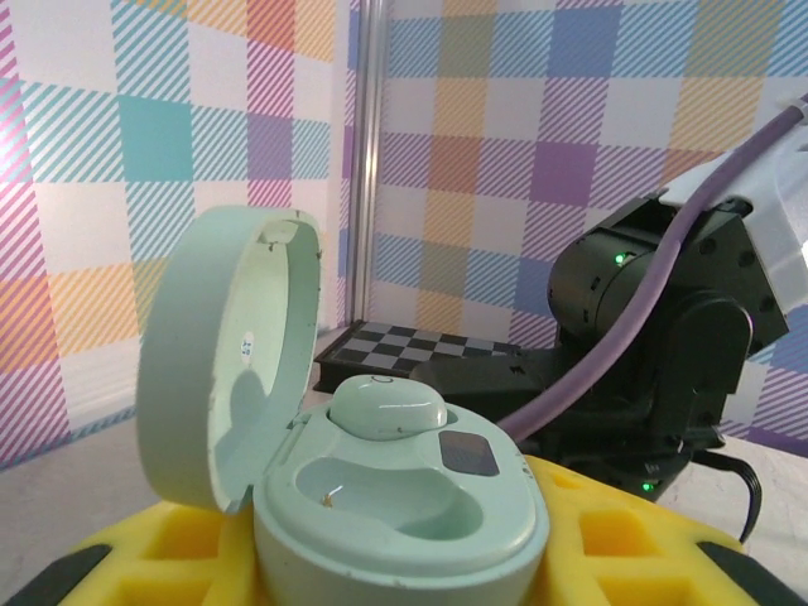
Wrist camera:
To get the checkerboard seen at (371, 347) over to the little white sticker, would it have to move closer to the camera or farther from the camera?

Closer.

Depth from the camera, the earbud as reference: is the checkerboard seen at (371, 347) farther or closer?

Farther.

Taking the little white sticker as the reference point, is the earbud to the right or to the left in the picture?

Right.

